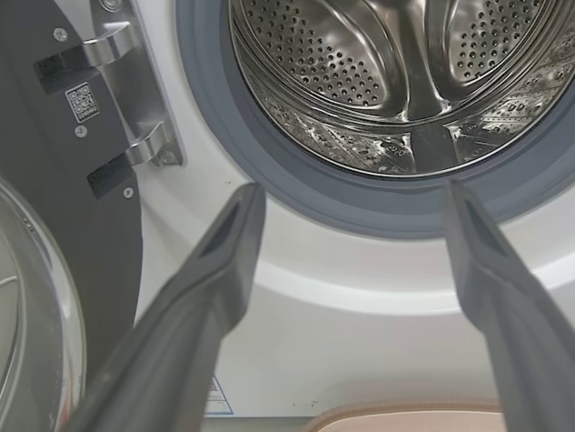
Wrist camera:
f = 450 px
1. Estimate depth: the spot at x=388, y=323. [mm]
approx. 456 millimeters
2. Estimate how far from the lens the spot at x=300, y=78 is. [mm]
approx. 737 millimeters
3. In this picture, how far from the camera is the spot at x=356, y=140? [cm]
approx. 72.9 centimeters
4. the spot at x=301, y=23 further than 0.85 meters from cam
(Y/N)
N
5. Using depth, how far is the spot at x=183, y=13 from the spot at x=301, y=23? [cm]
approx. 41.6 centimeters
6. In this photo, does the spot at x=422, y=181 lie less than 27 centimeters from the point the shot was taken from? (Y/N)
N
